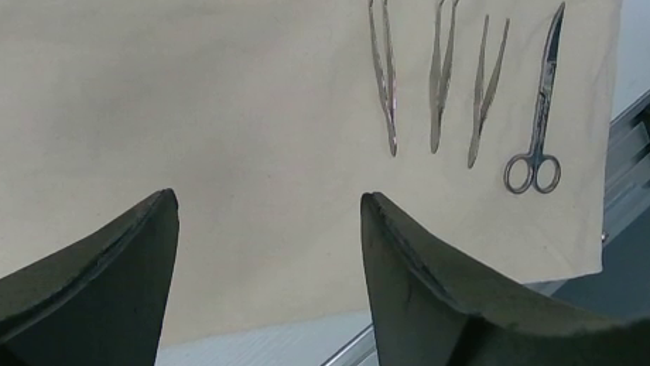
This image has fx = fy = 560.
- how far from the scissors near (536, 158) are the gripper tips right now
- About 12.3 in.
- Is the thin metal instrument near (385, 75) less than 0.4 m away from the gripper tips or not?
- yes
